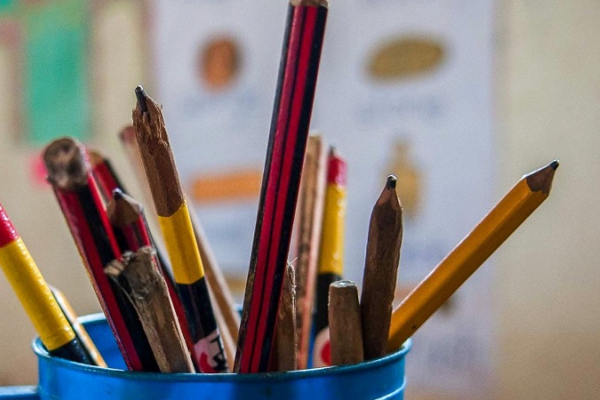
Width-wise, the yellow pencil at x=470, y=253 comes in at 0.6 centimeters.
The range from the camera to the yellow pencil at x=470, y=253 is 22.8 centimeters.
